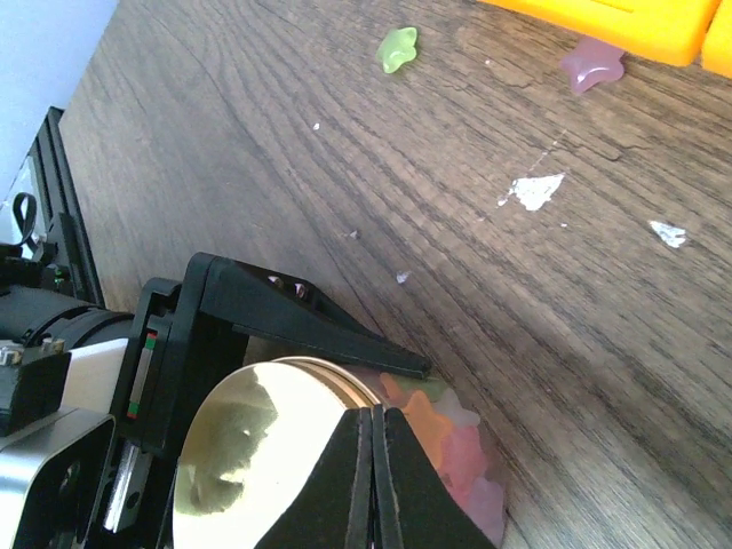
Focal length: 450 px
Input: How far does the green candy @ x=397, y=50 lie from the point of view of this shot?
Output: 20 cm
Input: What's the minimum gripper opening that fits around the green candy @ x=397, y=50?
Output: 2 cm
